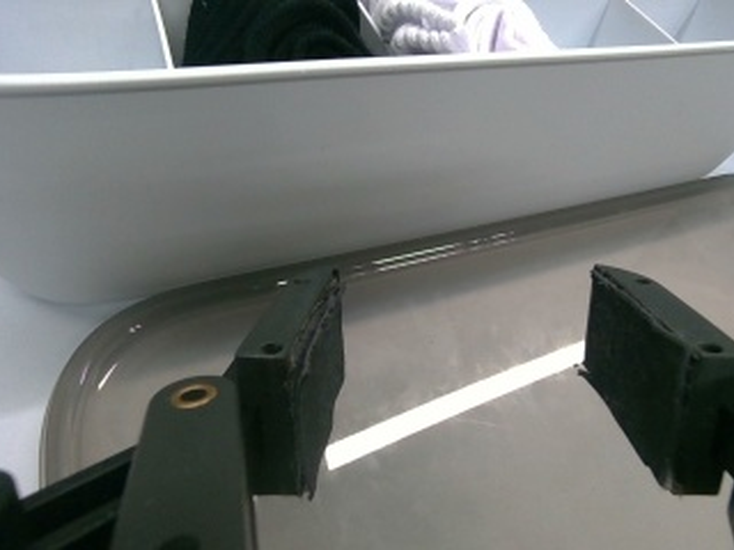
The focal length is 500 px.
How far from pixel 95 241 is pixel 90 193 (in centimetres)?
1.8

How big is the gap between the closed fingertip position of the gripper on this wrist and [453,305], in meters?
0.053

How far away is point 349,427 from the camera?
0.137m

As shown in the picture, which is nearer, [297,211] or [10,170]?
[10,170]

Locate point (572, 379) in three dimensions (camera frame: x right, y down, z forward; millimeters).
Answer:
(66, 33, 153)

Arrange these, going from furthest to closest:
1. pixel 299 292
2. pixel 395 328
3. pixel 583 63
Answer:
pixel 395 328, pixel 583 63, pixel 299 292

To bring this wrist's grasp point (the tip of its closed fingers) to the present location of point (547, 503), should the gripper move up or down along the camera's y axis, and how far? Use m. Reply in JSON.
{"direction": "down", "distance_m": 0.054}

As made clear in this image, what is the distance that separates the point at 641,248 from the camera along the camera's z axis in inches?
7.57

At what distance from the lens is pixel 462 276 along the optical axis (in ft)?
0.566

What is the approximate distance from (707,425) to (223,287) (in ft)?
0.418

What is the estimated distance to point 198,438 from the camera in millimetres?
59

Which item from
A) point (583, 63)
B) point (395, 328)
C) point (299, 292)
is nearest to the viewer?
point (299, 292)

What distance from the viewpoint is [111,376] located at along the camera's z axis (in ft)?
0.453

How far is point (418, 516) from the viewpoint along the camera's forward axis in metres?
0.125

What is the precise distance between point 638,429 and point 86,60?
18.1cm

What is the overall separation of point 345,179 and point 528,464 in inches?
3.69

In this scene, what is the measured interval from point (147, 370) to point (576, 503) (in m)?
0.122

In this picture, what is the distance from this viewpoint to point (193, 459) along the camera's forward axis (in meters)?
0.057

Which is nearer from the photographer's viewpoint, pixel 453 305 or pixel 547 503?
pixel 547 503

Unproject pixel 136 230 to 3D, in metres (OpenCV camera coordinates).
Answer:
(-0.055, -0.011, 0.125)

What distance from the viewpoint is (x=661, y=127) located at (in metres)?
0.166

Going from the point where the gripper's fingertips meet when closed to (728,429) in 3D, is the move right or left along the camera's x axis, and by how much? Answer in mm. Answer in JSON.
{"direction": "right", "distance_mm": 32}

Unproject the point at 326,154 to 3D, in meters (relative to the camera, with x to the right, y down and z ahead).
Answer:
(-0.010, -0.029, 0.123)

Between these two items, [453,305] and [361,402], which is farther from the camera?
[453,305]

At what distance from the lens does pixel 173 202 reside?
121mm

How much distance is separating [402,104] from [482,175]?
47 mm

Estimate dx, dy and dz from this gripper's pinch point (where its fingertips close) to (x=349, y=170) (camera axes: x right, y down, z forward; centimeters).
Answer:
(-2.5, -3.5, 1.9)
